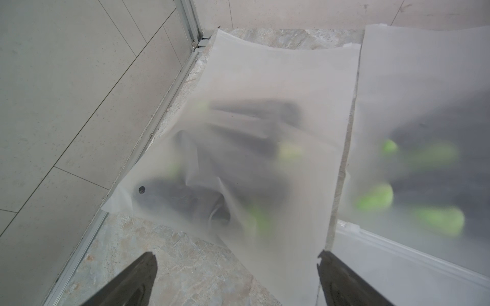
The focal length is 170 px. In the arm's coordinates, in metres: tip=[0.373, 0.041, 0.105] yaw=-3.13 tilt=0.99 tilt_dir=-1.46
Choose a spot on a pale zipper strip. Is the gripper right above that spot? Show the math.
Pale zipper strip: pixel (414, 253)
Spot straight below the gripper: (251, 260)
Gap right in the image: about 0.146 m
Gap up in the image: about 0.004 m
Image right, in the arm's axes = (cos(yaw), sin(yaw)) = (cos(-3.13), sin(-3.13)) = (-1.000, -0.012)
Image up, in the arm's axes = (-sin(yaw), cos(yaw)) = (0.012, -1.000)
Move = gap right * image right + gap up * image up = 0.146 * (-1.000, -0.012) + 0.004 * (0.012, -1.000) = (-0.146, -0.006) m
Target = tip + move = (0.373, 0.041) + (-0.146, -0.006) = (0.227, 0.035) m
Distance to move = sqrt((-0.146)^2 + (-0.006)^2) = 0.146 m
Lined up (within 0.02 m)? 0.146 >= 0.02, so no
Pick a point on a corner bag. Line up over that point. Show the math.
Corner bag: pixel (279, 74)
Spot straight below the gripper: (251, 260)
Gap right in the image: about 0.055 m
Gap up in the image: about 0.239 m
Image right, in the arm's axes = (cos(yaw), sin(yaw)) = (cos(-3.13), sin(-3.13)) = (-1.000, -0.012)
Image up, in the arm's axes = (-sin(yaw), cos(yaw)) = (0.012, -1.000)
Move = gap right * image right + gap up * image up = 0.055 * (-1.000, -0.012) + 0.239 * (0.012, -1.000) = (-0.052, -0.240) m
Target = tip + move = (0.373, 0.041) + (-0.052, -0.240) = (0.321, -0.199) m
Distance to move = sqrt((-0.052)^2 + (-0.240)^2) = 0.246 m
Lined up before the move (within 0.02 m)? 0.246 >= 0.02, so no
